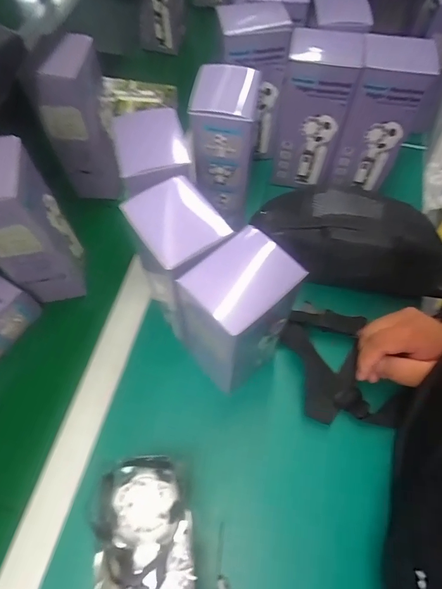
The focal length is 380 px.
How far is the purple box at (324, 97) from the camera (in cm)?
51.0
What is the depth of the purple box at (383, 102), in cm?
49.6
